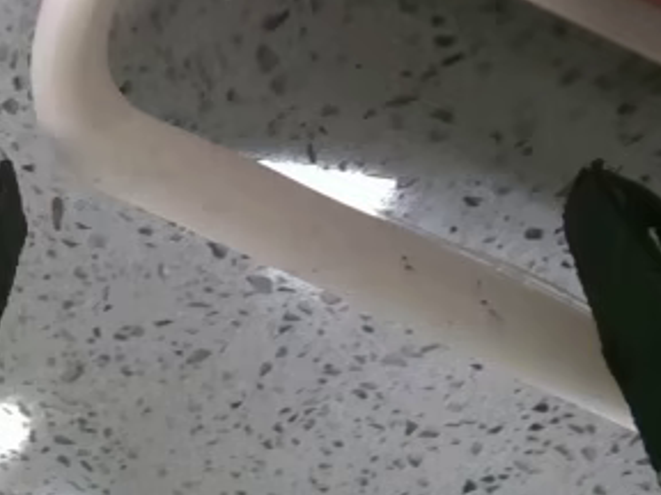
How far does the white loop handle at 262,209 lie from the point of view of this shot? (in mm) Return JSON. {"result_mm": 142}
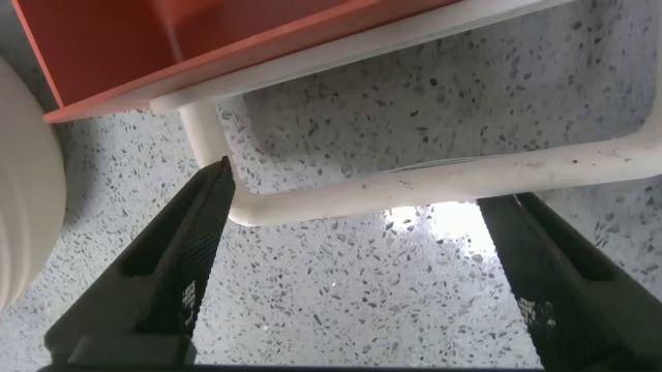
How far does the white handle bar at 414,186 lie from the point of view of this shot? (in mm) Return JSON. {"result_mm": 103}
